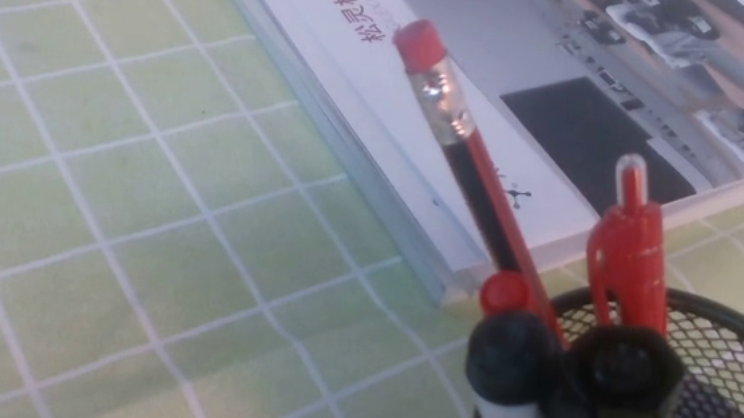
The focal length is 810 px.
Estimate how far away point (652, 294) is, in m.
0.174
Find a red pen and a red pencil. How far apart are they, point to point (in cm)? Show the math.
Red pen: at (626, 241), depth ≈ 17.1 cm
Red pencil: at (422, 50), depth ≈ 12.9 cm
Gap in the image plane ≈ 5.2 cm
Depth gap = 17.1 - 12.9 = 4.2 cm
Distance = sqrt(gap in the image plane^2 + depth gap^2) = sqrt(5.2^2 + 4.2^2) = 6.7 cm
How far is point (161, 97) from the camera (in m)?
0.345
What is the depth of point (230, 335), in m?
0.278
